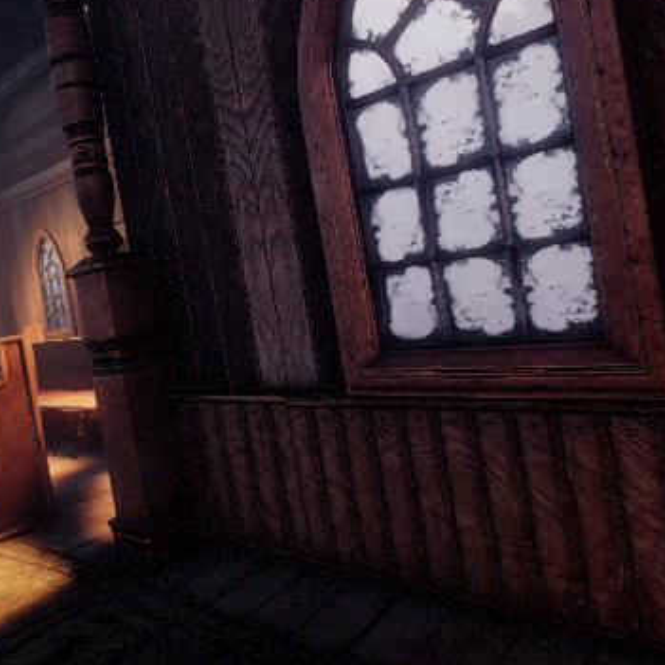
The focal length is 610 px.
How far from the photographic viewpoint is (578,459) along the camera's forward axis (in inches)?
91.6

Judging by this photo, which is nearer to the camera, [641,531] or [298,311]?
[641,531]

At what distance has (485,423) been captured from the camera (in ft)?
8.16

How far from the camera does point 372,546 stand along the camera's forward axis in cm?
291

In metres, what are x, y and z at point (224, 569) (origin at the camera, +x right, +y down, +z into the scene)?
(-0.57, 1.21, 3.15)

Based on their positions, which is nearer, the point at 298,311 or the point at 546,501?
the point at 546,501

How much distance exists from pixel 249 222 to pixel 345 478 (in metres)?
1.32

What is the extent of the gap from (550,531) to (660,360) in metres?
0.76

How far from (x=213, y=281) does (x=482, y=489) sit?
1.65 meters

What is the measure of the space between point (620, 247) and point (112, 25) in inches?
116

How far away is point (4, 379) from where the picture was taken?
3.80 metres

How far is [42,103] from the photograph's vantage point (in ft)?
34.7

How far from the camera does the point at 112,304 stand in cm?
310

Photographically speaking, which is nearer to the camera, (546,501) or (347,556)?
(546,501)

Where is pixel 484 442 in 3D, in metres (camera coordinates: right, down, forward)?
(0.56, 0.41, 2.51)

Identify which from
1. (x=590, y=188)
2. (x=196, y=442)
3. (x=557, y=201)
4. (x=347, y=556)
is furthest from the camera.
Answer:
(x=557, y=201)

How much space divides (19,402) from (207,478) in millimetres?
1514

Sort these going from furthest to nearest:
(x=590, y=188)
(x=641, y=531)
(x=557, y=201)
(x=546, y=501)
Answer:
(x=557, y=201) → (x=546, y=501) → (x=641, y=531) → (x=590, y=188)

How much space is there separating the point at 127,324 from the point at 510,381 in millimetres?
1941

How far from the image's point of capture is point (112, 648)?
2468mm

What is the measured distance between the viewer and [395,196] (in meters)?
6.12

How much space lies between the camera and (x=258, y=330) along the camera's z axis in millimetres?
3103

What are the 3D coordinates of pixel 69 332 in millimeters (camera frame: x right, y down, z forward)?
(-5145, 6, 11148)
